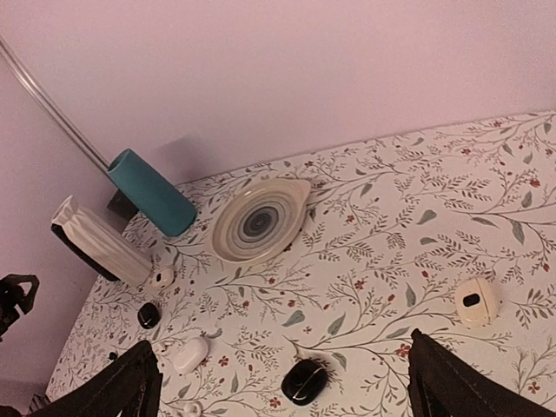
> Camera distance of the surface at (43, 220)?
0.667 meters
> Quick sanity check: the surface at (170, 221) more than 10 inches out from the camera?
Yes
